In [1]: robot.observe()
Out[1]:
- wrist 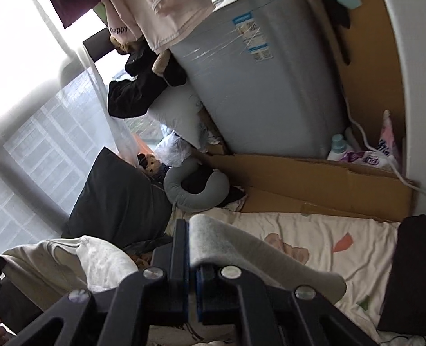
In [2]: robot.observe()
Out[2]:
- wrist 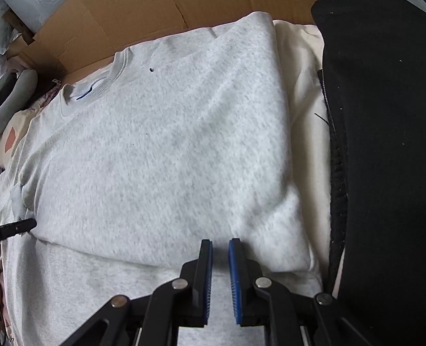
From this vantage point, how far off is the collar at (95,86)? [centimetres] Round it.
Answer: Around 28 cm.
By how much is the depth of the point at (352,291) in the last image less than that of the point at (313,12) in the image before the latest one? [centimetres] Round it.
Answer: 62 cm.
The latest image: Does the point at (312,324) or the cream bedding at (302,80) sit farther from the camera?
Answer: The cream bedding at (302,80).
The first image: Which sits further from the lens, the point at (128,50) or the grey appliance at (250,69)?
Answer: The point at (128,50).
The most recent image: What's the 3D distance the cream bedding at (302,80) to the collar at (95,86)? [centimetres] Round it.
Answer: Around 32 cm.
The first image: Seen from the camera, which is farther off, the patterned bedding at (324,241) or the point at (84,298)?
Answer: The patterned bedding at (324,241).
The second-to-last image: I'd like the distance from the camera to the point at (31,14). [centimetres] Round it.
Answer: Around 67 cm.
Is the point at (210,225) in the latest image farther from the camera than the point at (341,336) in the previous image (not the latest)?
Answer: Yes.
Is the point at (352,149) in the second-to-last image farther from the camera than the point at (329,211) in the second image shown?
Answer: Yes.
